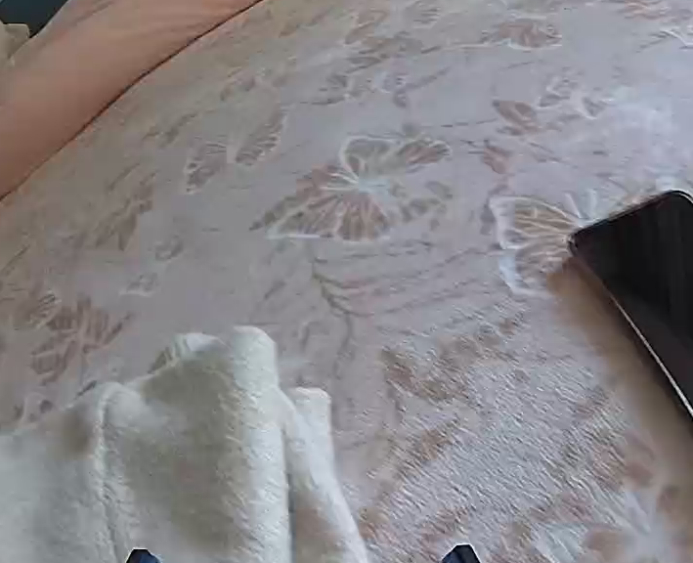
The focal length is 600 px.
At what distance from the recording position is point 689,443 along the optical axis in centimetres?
20.2

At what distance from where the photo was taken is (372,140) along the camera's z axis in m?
0.469

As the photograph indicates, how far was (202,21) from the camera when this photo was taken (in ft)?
3.348

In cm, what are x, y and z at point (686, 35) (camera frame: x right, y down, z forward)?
(27.2, -21.3, 40.8)

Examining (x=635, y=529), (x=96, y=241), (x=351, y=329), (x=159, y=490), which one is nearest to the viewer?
(x=635, y=529)

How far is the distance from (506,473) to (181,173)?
0.473 meters

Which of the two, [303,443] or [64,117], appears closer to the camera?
[303,443]

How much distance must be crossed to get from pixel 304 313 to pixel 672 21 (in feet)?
1.311

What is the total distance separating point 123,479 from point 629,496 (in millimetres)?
203

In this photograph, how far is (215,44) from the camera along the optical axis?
948 millimetres

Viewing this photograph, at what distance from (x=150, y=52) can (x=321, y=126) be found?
635 millimetres

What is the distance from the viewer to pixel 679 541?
7.05 inches

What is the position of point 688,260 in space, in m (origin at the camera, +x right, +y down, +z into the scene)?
(0.159, -0.017, 0.252)

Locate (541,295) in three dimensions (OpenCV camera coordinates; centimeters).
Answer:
(9.5, 0.4, 28.9)

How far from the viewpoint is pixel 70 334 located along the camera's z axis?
473 millimetres

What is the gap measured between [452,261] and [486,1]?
1.365ft

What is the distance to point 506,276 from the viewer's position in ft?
1.007

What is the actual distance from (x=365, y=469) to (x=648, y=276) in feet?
0.519

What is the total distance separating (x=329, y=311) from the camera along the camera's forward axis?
0.344 m

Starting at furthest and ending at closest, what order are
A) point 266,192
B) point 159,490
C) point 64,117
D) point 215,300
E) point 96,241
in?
point 64,117 > point 96,241 > point 266,192 > point 215,300 > point 159,490

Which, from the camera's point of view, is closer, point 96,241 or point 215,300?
point 215,300

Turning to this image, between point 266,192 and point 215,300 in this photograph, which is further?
point 266,192

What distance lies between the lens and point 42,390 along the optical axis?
43.6 centimetres
